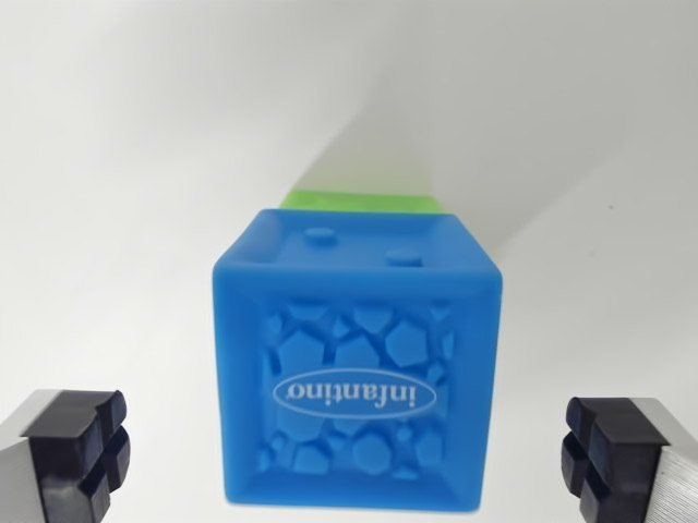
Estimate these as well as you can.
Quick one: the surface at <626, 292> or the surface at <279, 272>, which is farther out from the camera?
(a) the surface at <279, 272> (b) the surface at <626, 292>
b
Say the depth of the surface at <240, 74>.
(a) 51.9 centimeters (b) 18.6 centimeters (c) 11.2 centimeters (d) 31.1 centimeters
b
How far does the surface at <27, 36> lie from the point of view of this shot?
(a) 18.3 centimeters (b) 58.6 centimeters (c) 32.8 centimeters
a
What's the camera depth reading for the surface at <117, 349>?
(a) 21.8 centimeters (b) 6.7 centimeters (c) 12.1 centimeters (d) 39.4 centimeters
a
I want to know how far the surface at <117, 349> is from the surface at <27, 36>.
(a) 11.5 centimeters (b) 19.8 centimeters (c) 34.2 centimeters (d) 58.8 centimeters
a
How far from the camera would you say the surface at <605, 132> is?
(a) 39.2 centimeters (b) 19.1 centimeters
b
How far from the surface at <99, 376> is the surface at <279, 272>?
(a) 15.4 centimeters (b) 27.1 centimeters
a
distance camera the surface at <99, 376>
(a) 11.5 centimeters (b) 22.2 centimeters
b
